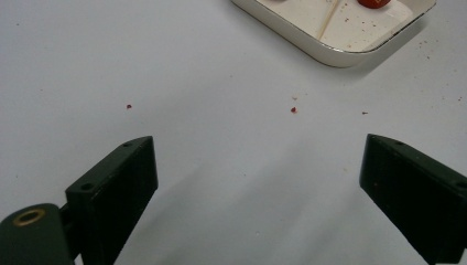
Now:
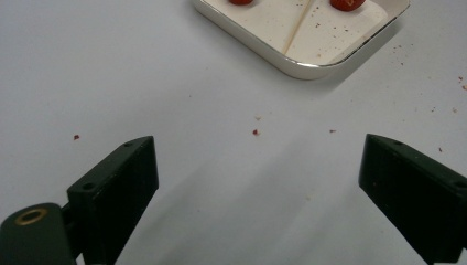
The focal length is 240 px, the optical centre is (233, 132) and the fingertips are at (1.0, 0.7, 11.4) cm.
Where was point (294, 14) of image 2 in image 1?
[325, 9]
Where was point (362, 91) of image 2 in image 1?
[391, 79]
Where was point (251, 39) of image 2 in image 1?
[286, 26]
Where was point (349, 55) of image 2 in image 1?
[380, 46]
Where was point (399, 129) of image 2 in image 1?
[427, 115]
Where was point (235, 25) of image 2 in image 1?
[272, 14]
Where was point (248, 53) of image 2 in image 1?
[282, 41]
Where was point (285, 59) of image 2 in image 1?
[321, 44]
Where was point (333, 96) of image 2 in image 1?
[363, 83]
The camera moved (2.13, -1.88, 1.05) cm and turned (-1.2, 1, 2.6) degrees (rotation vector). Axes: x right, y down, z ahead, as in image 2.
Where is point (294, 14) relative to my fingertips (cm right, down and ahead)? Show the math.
Same point in image 1: (325, 9)
Lens distortion: small
Without the rotation = (325, 9) rotated by (1.2, -1, -2.6) degrees = (315, -1)
Parallax in x = 315 − 294 = 21 px
Pixels from centre = 315 − 233 = 82 px
Depth = (focal length × move right − pixels from centre × move ahead) ÷ parallax = (240 × 2.13 − 82 × 1.05) ÷ 21 = (511.2 − 86.1) ÷ 21 = 425.1 ÷ 21 = 20.2 cm
Right of the camera = (x − centre x) × depth ÷ focal length = (294 − 233) × 20.2 ÷ 240 = 5.1 cm
Down from the camera = (y − centre y) × depth ÷ focal length = (14 − 132) × 20.2 ÷ 240 = -9.9 cm
Offset = (right, down, depth) − fingertips = (5.1, -9.9, 20.2) − (1.0, 0.7, 11.4) = (4.1, -10.6, 8.8) cm
Would closing now pinch that exact spot? no
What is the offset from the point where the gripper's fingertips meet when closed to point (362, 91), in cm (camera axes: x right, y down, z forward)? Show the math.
Same point in image 1: (391, 79)
Lens distortion: small
Without the rotation = (391, 79) rotated by (1.2, -1, -2.6) degrees = (383, 67)
Parallax in y = 67 − 91 = -24 px
Pixels from centre = 67 − 132 = -65 px
Depth = (focal length × move down − pixels from centre × move ahead) ÷ parallax = (240 × (-1.88) − (-65) × 1.05) ÷ (-24) = (-451.2 − (-68.25)) ÷ (-24) = -382.95 ÷ (-24) = 16.0 cm
Right of the camera = (x − centre x) × depth ÷ focal length = (362 − 233) × 16.0 ÷ 240 = 8.6 cm
Down from the camera = (y − centre y) × depth ÷ focal length = (91 − 132) × 16.0 ÷ 240 = -2.7 cm
Offset = (right, down, depth) − fingertips = (8.6, -2.7, 16.0) − (1.0, 0.7, 11.4) = (7.6, -3.4, 4.6) cm
Would closing now pinch that exact spot? no
